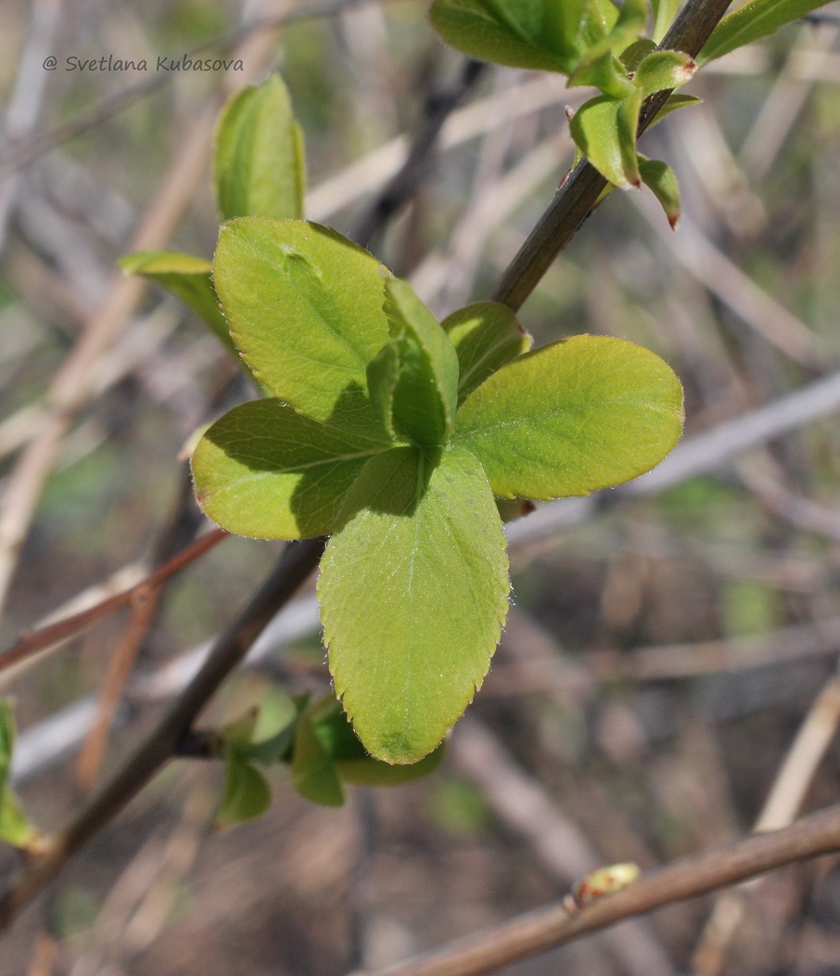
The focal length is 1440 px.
What would you say the width of the rosette of leaves at 407,460 is?
Answer: 0.046m wide.
Confirm or deny: the green leaf at 412,597 is wider than 0.03m. (Y/N)
Answer: N.
Roughly how long would you say the green leaf at 412,597 is?
Answer: 0.037m end to end.
what is distance between the green leaf at 412,597 and the rosette of leaves at 407,460
Answer: 0.014m or so.
